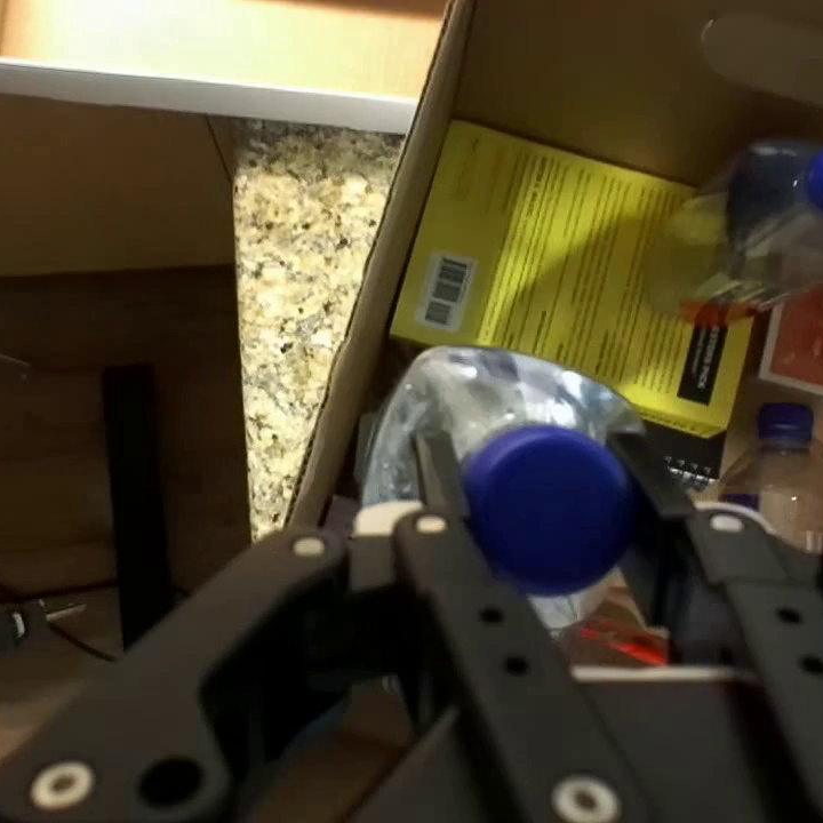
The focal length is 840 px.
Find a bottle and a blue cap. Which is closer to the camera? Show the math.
Bottle: at (758, 241), depth ≈ 37.7 cm
Blue cap: at (549, 489), depth ≈ 15.3 cm
Compare the depths: 15.3 < 37.7
Closer to the camera: blue cap
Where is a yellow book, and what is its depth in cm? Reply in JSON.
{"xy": [544, 218], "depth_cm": 50.4}
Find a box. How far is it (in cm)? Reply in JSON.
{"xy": [640, 84], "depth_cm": 42.1}
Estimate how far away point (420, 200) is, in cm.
43.2
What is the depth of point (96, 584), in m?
1.358
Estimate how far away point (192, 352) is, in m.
1.396
